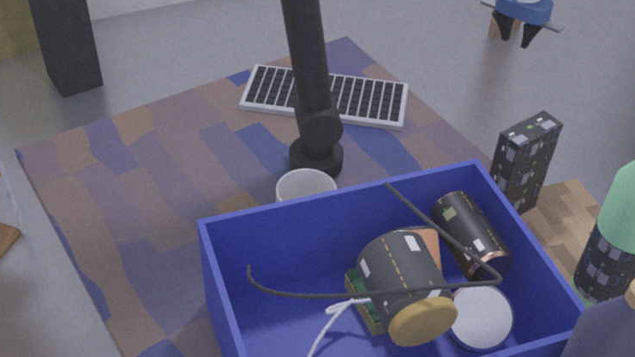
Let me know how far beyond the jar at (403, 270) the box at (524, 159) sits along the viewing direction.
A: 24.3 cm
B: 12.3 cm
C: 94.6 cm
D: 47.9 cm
A
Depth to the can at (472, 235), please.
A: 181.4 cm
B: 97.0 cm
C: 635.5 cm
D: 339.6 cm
B
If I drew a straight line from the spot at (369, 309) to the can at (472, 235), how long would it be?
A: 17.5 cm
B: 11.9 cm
A
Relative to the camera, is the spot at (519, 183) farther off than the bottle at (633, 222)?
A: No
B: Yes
B
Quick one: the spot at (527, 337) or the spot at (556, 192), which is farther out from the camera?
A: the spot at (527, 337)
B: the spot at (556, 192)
B
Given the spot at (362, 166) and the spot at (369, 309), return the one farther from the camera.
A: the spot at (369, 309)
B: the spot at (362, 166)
B
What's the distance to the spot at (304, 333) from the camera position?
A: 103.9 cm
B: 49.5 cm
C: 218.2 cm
A
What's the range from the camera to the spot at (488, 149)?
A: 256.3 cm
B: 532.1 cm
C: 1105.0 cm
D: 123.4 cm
A
